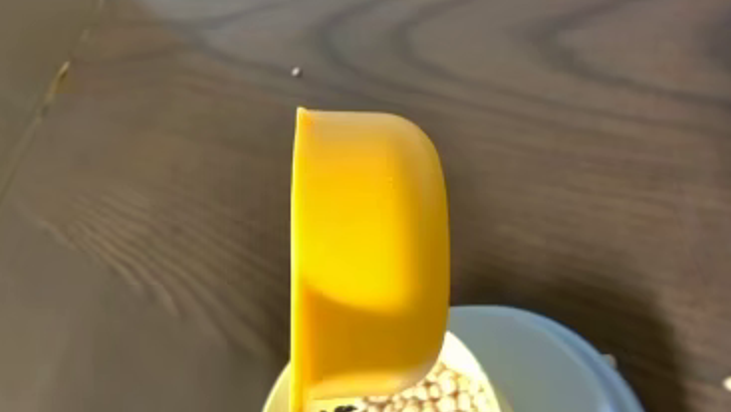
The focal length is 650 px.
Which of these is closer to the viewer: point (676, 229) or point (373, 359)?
Point (373, 359)

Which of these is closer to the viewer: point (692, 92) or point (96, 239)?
Point (692, 92)

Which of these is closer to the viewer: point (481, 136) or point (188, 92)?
Point (481, 136)

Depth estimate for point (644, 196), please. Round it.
31 centimetres

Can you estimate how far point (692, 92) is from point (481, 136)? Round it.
11 centimetres

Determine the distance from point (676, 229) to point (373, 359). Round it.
24 centimetres

